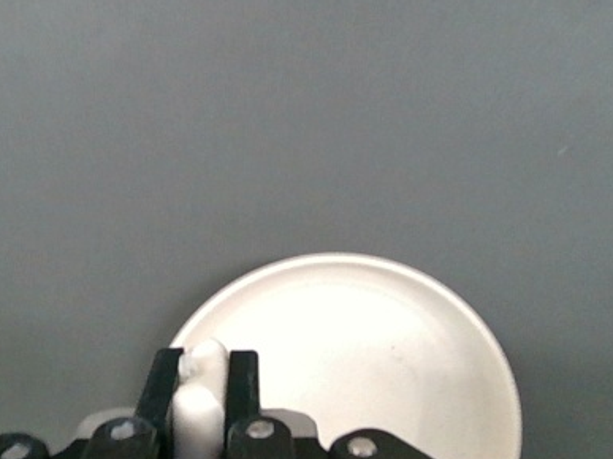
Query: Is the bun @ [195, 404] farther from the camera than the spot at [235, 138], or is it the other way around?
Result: The spot at [235, 138]
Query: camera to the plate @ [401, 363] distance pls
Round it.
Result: About 35 cm
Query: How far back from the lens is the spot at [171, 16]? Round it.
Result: About 32 cm
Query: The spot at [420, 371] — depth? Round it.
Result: About 35 cm
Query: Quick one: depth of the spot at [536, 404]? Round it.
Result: About 37 cm
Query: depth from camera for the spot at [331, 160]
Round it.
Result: About 34 cm
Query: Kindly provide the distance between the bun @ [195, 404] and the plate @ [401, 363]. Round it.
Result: About 23 cm
